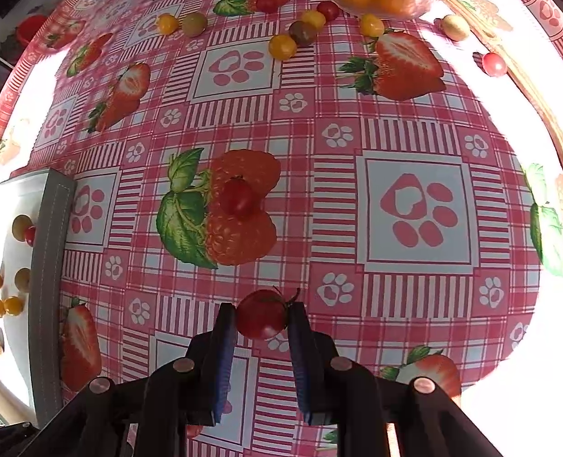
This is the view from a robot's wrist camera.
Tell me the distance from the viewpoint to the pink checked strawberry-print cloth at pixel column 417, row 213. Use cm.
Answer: The depth is 14.9 centimeters.
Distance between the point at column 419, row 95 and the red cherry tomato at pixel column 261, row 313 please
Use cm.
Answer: Just about 17.8 centimeters.
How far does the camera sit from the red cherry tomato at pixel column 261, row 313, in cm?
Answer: About 11.7 centimeters.
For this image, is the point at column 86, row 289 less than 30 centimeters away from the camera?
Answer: yep
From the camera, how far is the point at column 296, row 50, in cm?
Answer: 18.6 centimeters.
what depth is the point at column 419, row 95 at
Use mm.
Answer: 166 millimeters, roughly.
